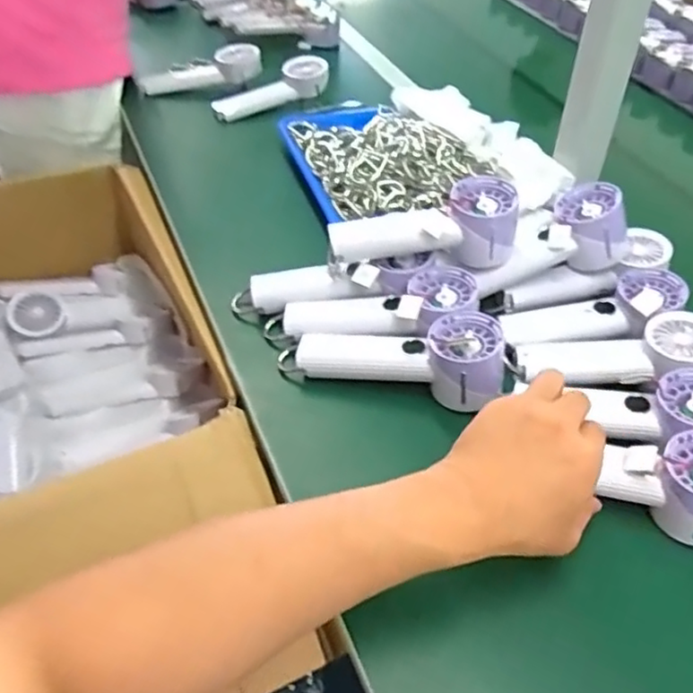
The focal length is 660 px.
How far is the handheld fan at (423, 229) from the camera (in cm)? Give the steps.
Opposite edges: (329, 226), (516, 224)
Actual size: about 17.5 cm
Size in the image = sqrt((516 - 329)^2 + (226 - 224)^2) = 187 px
Distance from the camera = focal length * actual size / size in the image = 660 * 17.5 / 187 = 61.8 cm
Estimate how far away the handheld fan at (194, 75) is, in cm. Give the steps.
Opposite edges: (141, 93), (259, 49)
Actual size: about 18.5 cm
Size in the image = sqrt((259 - 141)^2 + (93 - 49)^2) = 126 px
Distance from the camera = focal length * actual size / size in the image = 660 * 18.5 / 126 = 96.9 cm
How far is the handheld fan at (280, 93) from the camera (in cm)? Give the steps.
Opposite edges: (211, 105), (329, 70)
Actual size: about 17.4 cm
Size in the image = sqrt((329 - 211)^2 + (105 - 70)^2) = 123 px
Distance from the camera = focal length * actual size / size in the image = 660 * 17.4 / 123 = 93.4 cm
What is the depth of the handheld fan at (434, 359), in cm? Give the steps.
Opposite edges: (287, 362), (506, 342)
Actual size: about 18.9 cm
Size in the image = sqrt((506 - 287)^2 + (362 - 342)^2) = 220 px
Distance from the camera = focal length * actual size / size in the image = 660 * 18.9 / 220 = 56.7 cm
